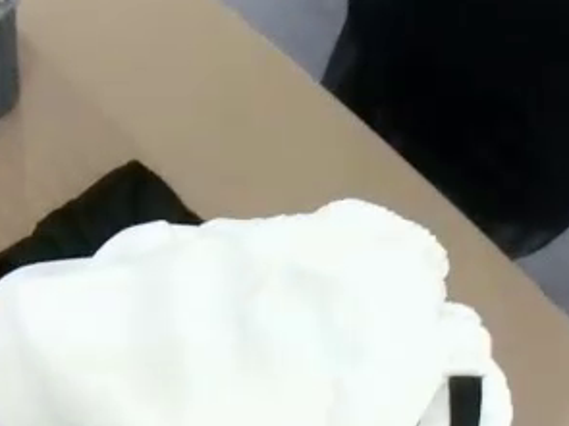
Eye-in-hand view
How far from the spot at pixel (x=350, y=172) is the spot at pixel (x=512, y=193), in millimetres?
206 mm
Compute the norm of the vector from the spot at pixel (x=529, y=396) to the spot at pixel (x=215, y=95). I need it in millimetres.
340 mm
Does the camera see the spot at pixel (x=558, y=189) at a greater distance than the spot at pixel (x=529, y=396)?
yes
